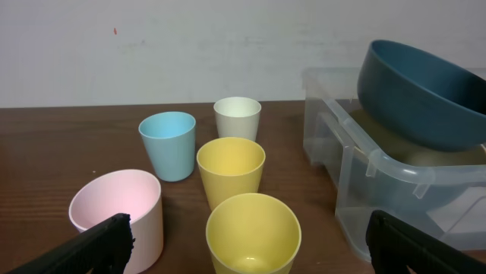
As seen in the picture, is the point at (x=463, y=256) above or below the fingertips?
below
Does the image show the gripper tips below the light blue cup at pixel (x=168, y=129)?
yes
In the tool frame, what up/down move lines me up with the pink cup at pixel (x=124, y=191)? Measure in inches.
3.6 in down
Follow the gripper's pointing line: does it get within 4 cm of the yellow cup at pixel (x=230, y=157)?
no
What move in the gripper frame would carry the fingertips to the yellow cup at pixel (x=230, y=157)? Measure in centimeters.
1.8 cm to the left, 9.0 cm down, 20.3 cm forward
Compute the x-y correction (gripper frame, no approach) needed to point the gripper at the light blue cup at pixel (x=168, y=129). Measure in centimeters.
11.3 cm to the left, 7.7 cm down
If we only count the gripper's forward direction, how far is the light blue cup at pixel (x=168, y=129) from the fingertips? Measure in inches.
about 10.3 in
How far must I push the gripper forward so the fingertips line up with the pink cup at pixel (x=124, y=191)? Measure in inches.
about 5.4 in
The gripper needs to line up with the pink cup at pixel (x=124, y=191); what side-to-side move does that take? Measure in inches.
5.0 in to the left
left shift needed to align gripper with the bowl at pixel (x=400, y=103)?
no
